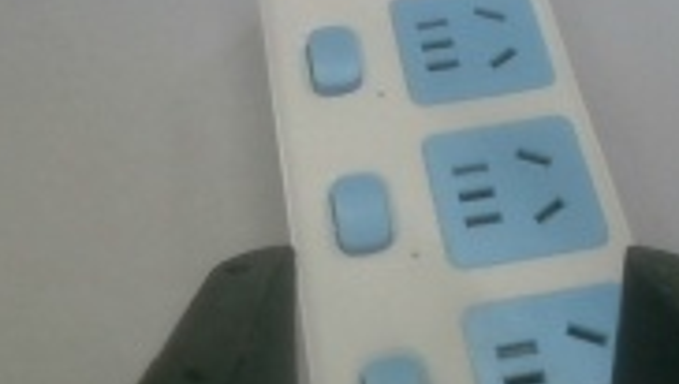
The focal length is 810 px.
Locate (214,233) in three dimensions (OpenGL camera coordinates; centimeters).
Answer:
(-3.2, -1.1, -20.9)

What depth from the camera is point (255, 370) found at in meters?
0.08

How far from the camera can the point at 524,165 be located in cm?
17.7

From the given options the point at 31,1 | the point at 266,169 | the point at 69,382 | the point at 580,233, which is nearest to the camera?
the point at 580,233

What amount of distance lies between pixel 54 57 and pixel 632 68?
165 millimetres

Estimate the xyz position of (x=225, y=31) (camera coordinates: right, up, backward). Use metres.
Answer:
(-0.033, 0.046, -0.243)

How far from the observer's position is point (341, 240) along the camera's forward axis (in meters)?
0.17

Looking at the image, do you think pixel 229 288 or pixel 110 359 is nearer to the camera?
pixel 229 288

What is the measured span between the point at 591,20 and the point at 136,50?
0.13m

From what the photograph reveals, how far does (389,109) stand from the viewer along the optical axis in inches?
7.40

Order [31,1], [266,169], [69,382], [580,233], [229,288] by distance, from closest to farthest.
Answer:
[229,288] → [580,233] → [69,382] → [266,169] → [31,1]

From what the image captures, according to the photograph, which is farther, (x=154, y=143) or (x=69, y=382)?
(x=154, y=143)

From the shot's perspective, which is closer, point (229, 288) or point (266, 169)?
point (229, 288)

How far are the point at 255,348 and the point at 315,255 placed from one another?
0.301 feet

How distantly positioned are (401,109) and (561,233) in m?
0.05

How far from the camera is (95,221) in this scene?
21.4cm

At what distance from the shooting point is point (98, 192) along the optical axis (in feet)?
0.72

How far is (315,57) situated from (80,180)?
0.07m

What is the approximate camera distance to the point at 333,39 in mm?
198

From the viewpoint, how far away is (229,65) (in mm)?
237

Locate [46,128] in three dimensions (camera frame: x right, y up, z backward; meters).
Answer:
(-0.080, 0.017, -0.230)

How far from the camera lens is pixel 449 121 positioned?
0.607ft
